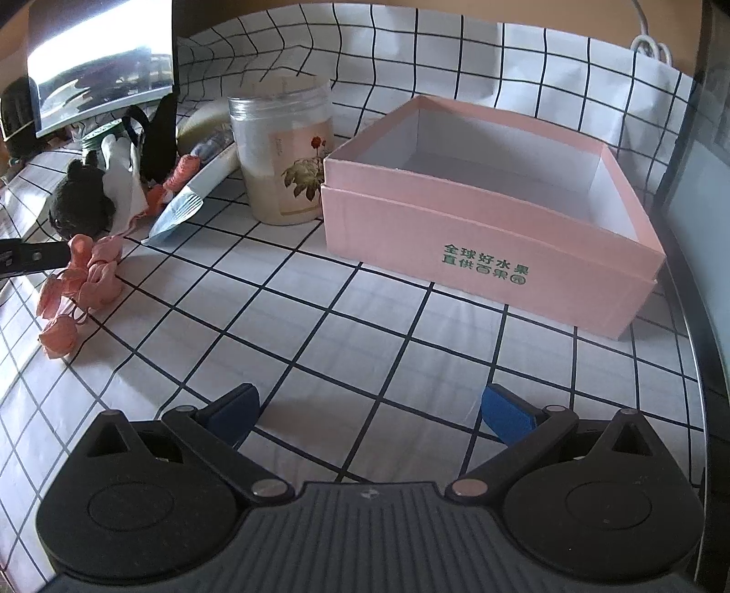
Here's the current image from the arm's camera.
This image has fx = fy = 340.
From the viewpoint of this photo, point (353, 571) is 0.038 m away.
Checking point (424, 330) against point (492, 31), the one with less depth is point (424, 330).
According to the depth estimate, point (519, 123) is 0.274 m from the camera.
